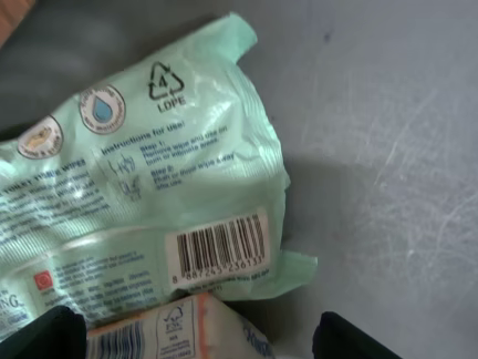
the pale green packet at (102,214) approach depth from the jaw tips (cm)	1.9
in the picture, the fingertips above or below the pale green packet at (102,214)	below
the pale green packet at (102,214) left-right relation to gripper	left
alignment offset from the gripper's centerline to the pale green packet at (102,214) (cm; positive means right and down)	[-2.6, -2.4]
